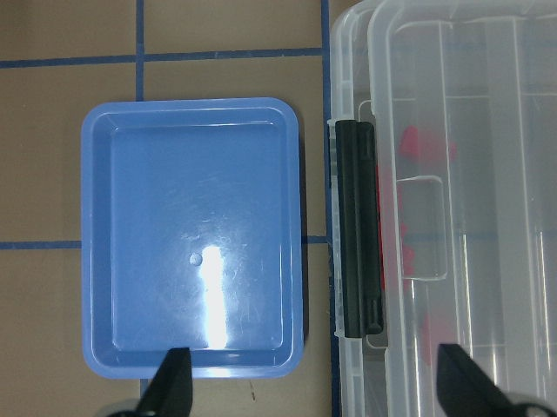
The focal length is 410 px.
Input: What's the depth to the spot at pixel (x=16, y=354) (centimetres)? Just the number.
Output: 53.2
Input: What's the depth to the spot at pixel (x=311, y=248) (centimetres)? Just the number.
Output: 51.3
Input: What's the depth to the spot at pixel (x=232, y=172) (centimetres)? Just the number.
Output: 51.6
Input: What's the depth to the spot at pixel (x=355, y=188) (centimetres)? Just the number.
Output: 33.5
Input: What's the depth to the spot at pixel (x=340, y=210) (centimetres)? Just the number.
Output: 33.8
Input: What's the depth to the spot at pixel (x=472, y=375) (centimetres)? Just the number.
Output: 12.1
